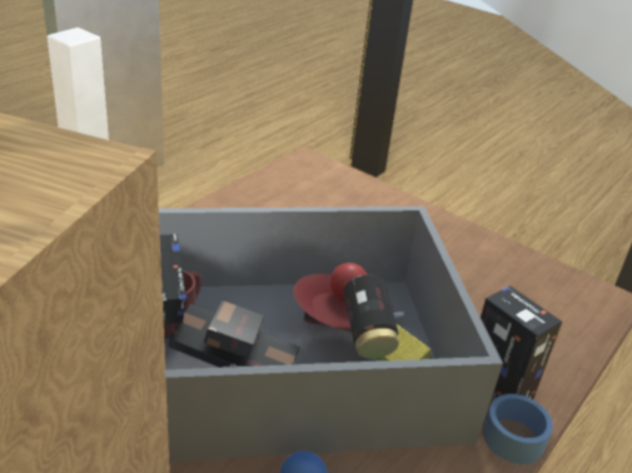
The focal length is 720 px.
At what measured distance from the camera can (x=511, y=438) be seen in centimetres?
106.1

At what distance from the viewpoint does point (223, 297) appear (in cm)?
132.7

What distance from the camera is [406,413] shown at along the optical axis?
104.3 centimetres

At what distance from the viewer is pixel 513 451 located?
1071mm

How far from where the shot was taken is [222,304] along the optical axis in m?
1.14

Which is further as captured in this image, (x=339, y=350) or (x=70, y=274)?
(x=339, y=350)

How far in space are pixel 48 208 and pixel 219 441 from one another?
2.009 ft

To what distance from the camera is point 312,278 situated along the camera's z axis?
1.25m

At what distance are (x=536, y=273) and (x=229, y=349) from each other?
2.323 feet

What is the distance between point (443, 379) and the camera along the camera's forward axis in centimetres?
101.3

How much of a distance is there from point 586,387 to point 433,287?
0.30 metres

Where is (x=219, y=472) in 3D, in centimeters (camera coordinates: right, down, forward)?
(-13.7, 33.4, 102.3)

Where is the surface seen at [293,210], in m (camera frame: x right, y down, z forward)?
(-0.040, -0.046, 1.280)

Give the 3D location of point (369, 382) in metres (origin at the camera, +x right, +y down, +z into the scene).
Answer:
(0.073, 0.200, 0.994)

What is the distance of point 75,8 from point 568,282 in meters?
1.93

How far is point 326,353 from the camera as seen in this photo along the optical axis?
4.042 ft

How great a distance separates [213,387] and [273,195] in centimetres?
74.1

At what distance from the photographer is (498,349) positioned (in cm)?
113.8

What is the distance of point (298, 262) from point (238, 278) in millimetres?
117
